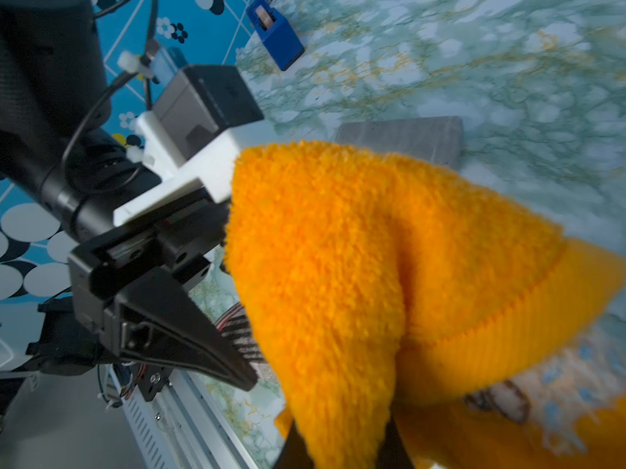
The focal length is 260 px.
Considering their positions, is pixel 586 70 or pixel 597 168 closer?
pixel 597 168

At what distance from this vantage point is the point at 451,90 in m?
0.327

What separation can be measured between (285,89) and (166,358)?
1.612 ft

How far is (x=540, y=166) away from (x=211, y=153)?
1.025 ft

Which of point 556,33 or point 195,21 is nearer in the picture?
point 556,33

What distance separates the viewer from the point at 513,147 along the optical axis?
27.0 cm

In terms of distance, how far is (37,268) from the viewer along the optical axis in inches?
23.01

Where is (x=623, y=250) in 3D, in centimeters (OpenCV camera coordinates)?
(26.5, 1.3, 20.5)

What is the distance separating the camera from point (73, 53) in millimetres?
145

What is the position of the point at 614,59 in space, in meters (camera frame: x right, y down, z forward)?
(0.316, -0.172, 0.249)

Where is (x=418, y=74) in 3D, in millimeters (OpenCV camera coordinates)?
(153, -214, 362)

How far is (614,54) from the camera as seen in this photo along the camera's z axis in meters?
0.251

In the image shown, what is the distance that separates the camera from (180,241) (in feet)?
0.479

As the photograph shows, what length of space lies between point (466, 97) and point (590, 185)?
0.160 m

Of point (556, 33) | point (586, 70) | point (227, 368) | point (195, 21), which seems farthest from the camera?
point (195, 21)

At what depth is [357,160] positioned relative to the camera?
0.060 m

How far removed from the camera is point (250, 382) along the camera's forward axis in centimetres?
14.6

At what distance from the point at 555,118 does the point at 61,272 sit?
2.937ft

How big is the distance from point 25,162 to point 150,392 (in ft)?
1.196

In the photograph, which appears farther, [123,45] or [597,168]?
[123,45]

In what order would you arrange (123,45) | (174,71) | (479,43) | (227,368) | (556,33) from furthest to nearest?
(123,45) > (479,43) > (556,33) > (227,368) > (174,71)

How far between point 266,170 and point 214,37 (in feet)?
2.510

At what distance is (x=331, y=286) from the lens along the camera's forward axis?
2.15 inches
